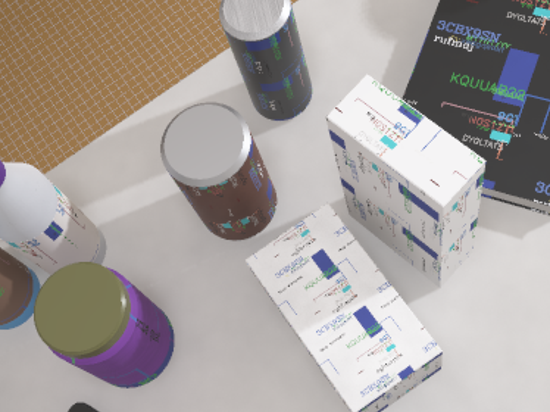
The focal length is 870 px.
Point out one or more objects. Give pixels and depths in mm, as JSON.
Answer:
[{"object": "can", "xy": [266, 47], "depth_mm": 645}]

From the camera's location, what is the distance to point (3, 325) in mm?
714

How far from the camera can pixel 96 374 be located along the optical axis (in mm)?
632

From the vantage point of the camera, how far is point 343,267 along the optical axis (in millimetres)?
627

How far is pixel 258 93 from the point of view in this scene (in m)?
0.711

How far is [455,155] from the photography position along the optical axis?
529 mm

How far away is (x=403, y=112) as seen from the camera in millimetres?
545

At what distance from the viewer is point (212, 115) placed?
24.65 inches

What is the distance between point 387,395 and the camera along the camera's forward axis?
605 millimetres
